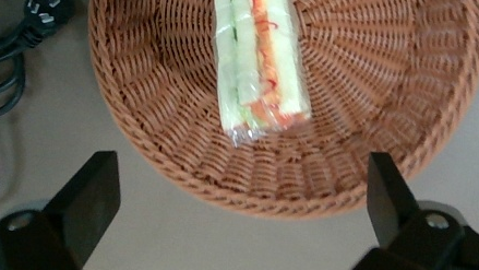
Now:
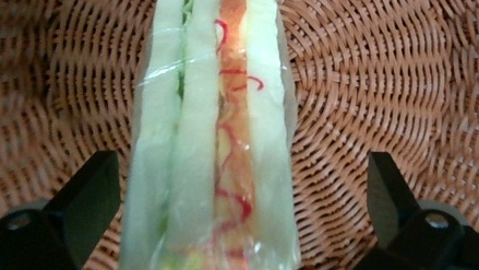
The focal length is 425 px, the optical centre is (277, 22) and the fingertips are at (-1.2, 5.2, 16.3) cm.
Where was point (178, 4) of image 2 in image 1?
out of view
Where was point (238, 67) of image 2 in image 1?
[263, 19]
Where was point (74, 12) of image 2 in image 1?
[168, 6]
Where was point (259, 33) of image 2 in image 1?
out of view
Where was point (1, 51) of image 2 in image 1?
[134, 36]
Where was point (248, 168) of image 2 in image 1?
[272, 65]
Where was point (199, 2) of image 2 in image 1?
out of view
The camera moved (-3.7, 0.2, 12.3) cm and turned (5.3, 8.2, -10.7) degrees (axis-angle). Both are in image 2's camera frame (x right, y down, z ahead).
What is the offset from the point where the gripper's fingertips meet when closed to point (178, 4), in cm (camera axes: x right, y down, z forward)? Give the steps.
Same point in image 1: out of view, so can't triangulate
Estimated depth ≈ 17.4 cm
Right of the camera = (x - centre x) * depth / focal length = (178 - 277) * 17.4 / 425 = -4.1 cm
Down from the camera = (y - centre y) * depth / focal length = (4 - 22) * 17.4 / 425 = -0.7 cm
From the fingertips = (right, down, depth) - fingertips = (-4.1, -0.7, 17.4) - (-1.2, 5.2, 16.3) = (-2.9, -5.9, 1.1) cm
Would the fingertips close on that exact spot? no
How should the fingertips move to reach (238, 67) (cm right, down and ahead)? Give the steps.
Same point in image 1: (263, 19)
Lens distortion: small
With the camera's turn undone = (263, 19) rotated by (-5.3, -8.2, 10.7) degrees = (199, 50)
Disparity in x = 199 - 238 = -39 px
Pixels from centre = 199 - 277 = -78 px
Depth = (focal length * move right - pixels from centre * move ahead) / disparity = (425 * (-3.7) - (-78) * 12.3) / (-39) = (-1572.5 - (-959.4)) / (-39) = -613.1 / (-39) = 15.7 cm
Right of the camera = (x - centre x) * depth / focal length = (238 - 277) * 15.7 / 425 = -1.4 cm
Down from the camera = (y - centre y) * depth / focal length = (67 - 22) * 15.7 / 425 = 1.7 cm
From the fingertips = (right, down, depth) - fingertips = (-1.4, 1.7, 15.7) - (-1.2, 5.2, 16.3) = (-0.2, -3.5, -0.6) cm
Would the fingertips close on that exact spot? no
